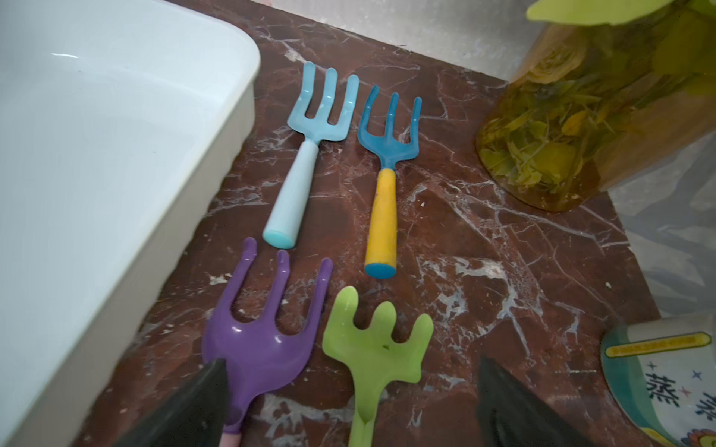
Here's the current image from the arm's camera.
(1) What is the separation between the fingertips and the purple rake @ (259, 341)?
(a) 10cm
(b) 3cm
(c) 5cm
Solution: a
(2) Can you tell me the distance from the gripper's fingers to the green rake @ (375, 344)?
(a) 19cm
(b) 4cm
(c) 9cm
Solution: c
